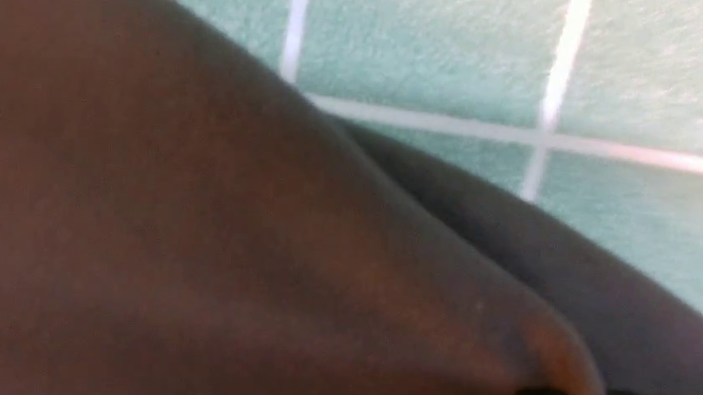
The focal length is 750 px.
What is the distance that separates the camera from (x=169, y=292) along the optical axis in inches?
5.04

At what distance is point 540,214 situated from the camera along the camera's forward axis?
135 millimetres

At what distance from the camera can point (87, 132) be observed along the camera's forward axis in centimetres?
12.5

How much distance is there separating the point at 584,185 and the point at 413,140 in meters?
0.033

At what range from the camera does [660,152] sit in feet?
0.466

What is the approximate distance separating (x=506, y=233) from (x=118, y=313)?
69mm

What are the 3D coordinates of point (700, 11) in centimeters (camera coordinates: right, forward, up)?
(6.0, 13.8, 3.2)

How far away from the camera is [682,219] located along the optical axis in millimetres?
145

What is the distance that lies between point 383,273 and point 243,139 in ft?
0.105

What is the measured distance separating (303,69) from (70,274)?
5.3 cm

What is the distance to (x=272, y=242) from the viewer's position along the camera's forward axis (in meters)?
0.126

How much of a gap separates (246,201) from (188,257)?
0.56 inches

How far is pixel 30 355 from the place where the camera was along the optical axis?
0.420ft

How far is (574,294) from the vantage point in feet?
0.432

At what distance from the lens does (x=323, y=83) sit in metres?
0.131

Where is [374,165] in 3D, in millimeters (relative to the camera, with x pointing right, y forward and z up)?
(4, 130, 5)

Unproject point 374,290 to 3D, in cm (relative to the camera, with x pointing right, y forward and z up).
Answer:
(0.4, 12.3, -1.5)

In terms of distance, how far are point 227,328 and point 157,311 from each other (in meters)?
0.013
